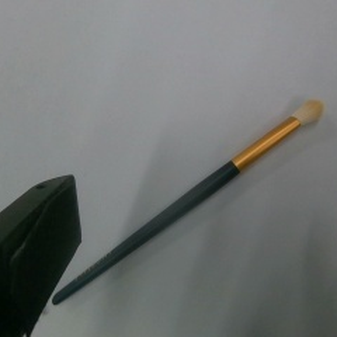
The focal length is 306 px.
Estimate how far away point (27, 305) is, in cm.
6.6
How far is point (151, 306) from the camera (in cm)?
14.6
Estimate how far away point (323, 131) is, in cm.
14.6
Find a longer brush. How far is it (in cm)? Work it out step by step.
Pixel: (191, 191)
Edges: (53, 304), (321, 103)
Size in the image = sqrt((321 - 53)^2 + (304 - 103)^2) = 335 px
True size ≈ 16.1 cm
Depth = focal length * true size / size in the image = 306 * 16.1 / 335 = 14.7 cm
